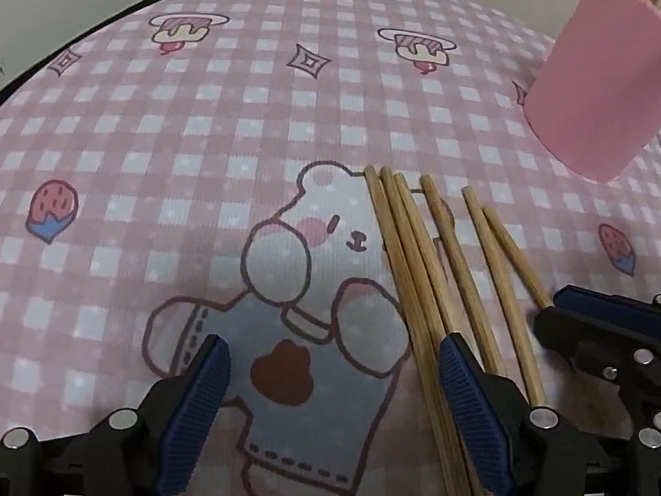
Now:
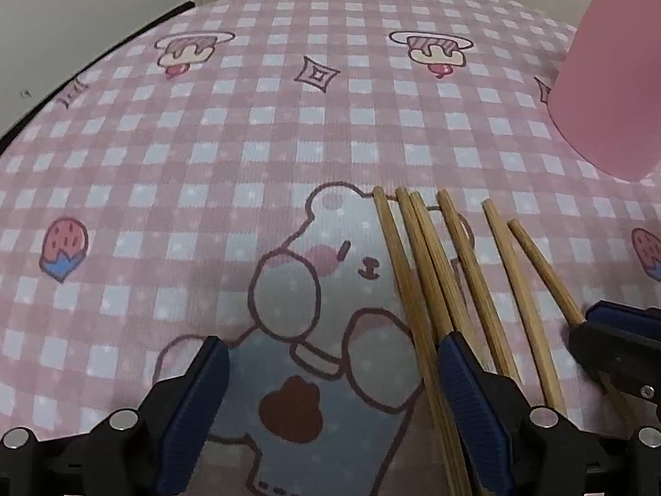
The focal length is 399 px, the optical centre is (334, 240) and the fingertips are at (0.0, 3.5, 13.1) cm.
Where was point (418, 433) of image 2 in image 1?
[404, 398]
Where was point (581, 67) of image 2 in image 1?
[559, 74]
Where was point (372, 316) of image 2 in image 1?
[360, 285]
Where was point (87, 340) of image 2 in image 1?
[75, 301]
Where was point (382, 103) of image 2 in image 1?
[370, 93]
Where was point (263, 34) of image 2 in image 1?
[257, 20]
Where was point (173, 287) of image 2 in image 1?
[165, 251]
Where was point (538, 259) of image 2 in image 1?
[510, 246]
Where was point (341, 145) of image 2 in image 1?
[331, 127]
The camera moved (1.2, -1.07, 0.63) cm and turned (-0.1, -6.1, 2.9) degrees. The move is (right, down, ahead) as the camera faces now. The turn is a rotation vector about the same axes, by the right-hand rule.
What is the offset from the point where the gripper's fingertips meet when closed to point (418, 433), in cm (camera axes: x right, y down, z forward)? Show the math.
Match in image 1: (404, 398)
Lens distortion: too large to triangulate
Estimated depth ≈ 11.4 cm
Right of the camera ≈ 2.6 cm
Down from the camera ≈ 6.1 cm
Offset = (right, down, depth) - fingertips = (2.6, 6.1, 11.4) - (0.0, 3.5, 13.1) = (2.6, 2.6, -1.7) cm
If I closed now, would that point be between the fingertips? no
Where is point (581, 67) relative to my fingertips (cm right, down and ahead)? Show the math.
Match in image 1: (559, 74)
Lens distortion: too large to triangulate
Estimated depth ≈ 15.9 cm
Right of the camera ≈ 12.5 cm
Down from the camera ≈ -8.8 cm
Offset = (right, down, depth) - fingertips = (12.5, -8.8, 15.9) - (0.0, 3.5, 13.1) = (12.5, -12.3, 2.8) cm
If I closed now, would that point be between the fingertips? no
